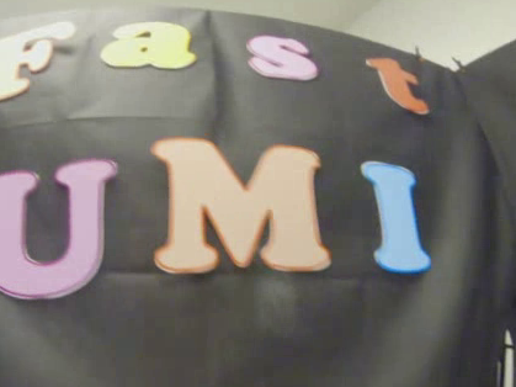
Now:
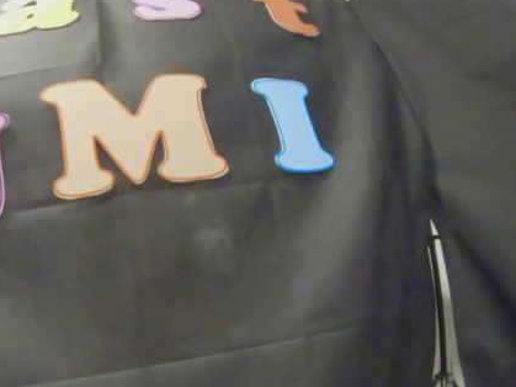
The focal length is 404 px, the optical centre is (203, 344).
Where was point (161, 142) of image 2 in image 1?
[269, 223]
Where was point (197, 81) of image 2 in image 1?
[311, 159]
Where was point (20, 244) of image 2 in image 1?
[110, 307]
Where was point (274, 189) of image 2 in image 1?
[368, 286]
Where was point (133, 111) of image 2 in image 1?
[245, 184]
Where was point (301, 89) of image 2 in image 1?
[408, 177]
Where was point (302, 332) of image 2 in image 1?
out of view
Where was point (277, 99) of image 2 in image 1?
[385, 187]
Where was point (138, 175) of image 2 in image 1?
[242, 257]
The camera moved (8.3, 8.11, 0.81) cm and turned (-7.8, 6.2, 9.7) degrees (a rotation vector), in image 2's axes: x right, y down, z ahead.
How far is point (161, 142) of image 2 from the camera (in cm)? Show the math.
Same point in image 1: (269, 223)
Lens distortion: too large to triangulate
Estimated depth ≈ 76.4 cm
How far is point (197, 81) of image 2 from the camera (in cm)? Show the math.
Same point in image 1: (311, 159)
Lens distortion: too large to triangulate
Estimated depth ≈ 76.7 cm
